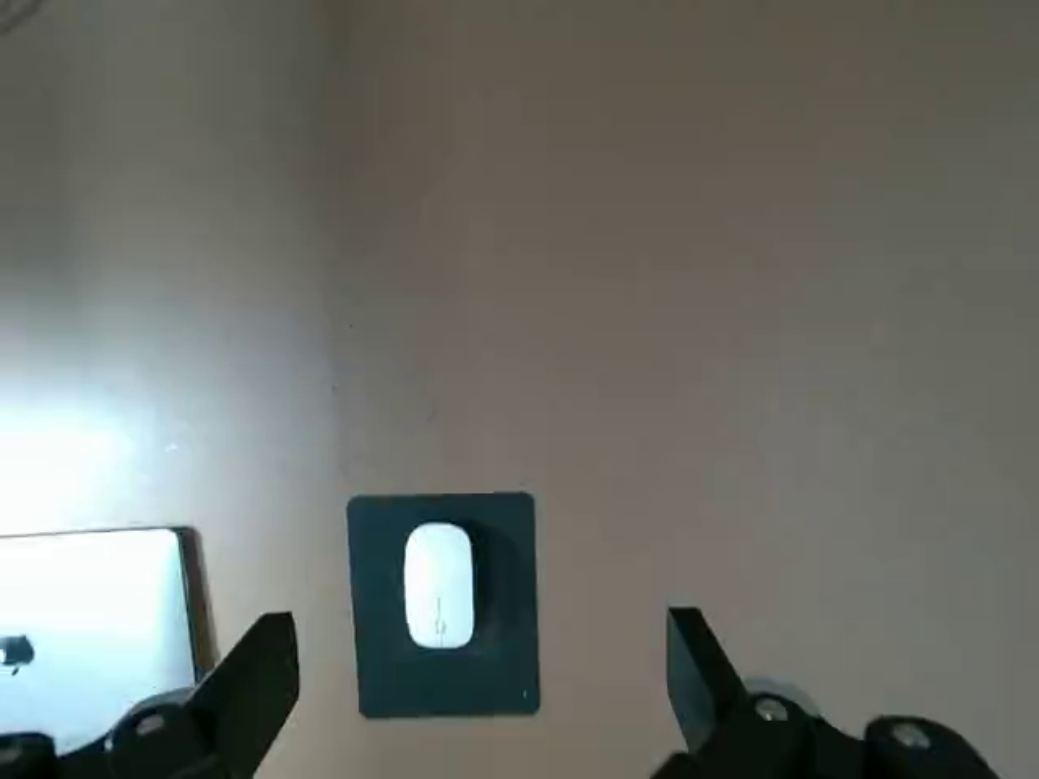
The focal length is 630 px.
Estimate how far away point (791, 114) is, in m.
0.505
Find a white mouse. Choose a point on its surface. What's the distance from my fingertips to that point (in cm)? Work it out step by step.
Where the fingertips would meet: at (487, 612), depth: about 15.6 cm
White mouse: at (439, 550), depth: about 52.2 cm
Forward = object depth - fingertip depth = 52.2 - 15.6 = 36.6 cm
Right of the fingertips: about -6.0 cm
Down from the fingertips: about 7.7 cm
Total distance = sqrt(forward^2 + right^2 + down^2) = sqrt(36.6^2 + (-6.0)^2 + 7.7^2) = 37.9 cm
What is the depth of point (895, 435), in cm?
53.4
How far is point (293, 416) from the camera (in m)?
0.538
